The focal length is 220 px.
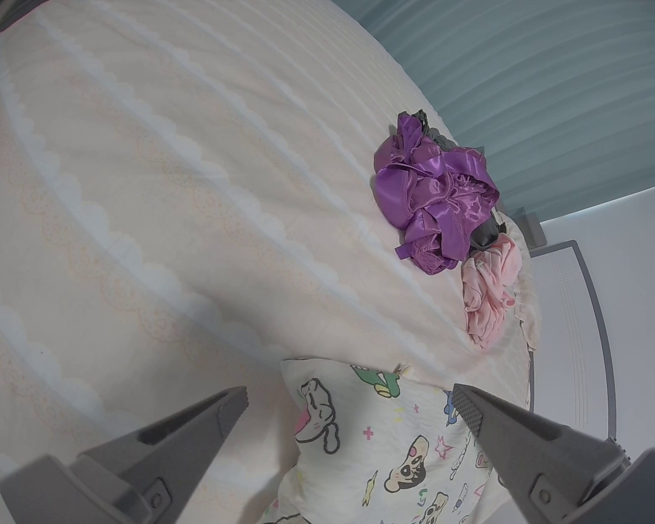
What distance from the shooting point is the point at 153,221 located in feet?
0.36

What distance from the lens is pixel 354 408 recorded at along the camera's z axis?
0.335ft

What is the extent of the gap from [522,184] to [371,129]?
1.58m

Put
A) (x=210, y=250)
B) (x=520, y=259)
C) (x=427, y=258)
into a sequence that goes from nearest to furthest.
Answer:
1. (x=210, y=250)
2. (x=427, y=258)
3. (x=520, y=259)

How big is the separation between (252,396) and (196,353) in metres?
0.04

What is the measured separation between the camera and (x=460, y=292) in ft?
1.14

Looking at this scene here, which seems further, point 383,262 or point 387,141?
point 387,141

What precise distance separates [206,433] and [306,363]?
2.96 inches

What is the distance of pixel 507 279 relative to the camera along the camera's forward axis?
33.7 cm

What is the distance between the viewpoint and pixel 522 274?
2.605 ft

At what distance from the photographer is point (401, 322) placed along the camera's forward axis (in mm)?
218

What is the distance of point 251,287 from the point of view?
0.453 ft

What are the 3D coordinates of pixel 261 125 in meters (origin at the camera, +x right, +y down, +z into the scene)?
(-0.061, -0.125, 0.182)

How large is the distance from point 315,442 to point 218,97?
0.26 meters

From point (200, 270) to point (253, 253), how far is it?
1.44 inches

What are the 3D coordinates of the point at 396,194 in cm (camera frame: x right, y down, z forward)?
(7.7, -7.8, 23.6)

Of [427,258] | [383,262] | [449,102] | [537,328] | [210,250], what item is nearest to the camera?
[210,250]

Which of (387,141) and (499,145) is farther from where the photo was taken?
(499,145)

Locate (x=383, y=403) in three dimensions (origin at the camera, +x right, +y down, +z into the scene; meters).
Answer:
(0.034, 0.089, 0.117)

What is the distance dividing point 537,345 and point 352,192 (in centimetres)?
133.6

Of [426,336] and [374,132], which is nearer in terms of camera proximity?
[426,336]

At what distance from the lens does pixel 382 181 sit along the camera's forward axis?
24.6 cm

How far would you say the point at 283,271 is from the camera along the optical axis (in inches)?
6.10
